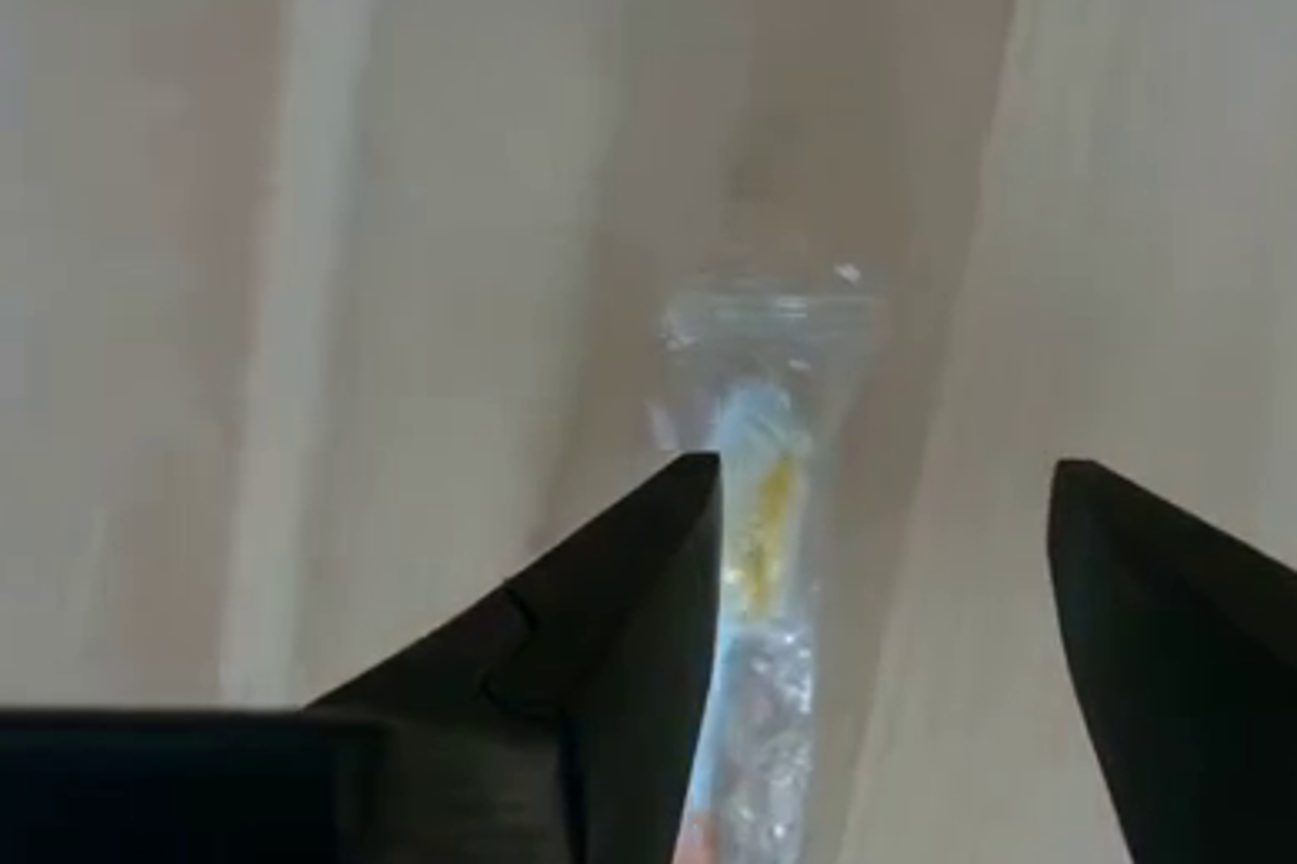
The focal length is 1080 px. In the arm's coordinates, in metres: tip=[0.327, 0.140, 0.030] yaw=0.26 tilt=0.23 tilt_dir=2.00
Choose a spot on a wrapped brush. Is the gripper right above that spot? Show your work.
Wrapped brush: at (758, 535)
Spot straight below the gripper: (869, 417)
Offset right in the picture ≈ -0.015 m
Offset up in the picture ≈ -0.018 m
Picture right, in the arm's axes = (cos(yaw), sin(yaw)) = (cos(0.26), sin(0.26)) = (0.966, 0.257)
Picture up, in the arm's axes = (-sin(yaw), cos(yaw)) = (-0.257, 0.966)
Move = offset right · picture right + offset up · picture up = -0.015 · (0.966, 0.257) + (-0.018) · (-0.257, 0.966) = (-0.010, -0.021) m
Goal = tip + move = (0.327, 0.140) + (-0.010, -0.021) = (0.317, 0.119) m
Length of the move = √((-0.010)² + (-0.021)²) = 0.023 m
Lined up (within 0.02 m)? 0.023 ≥ 0.02, so no
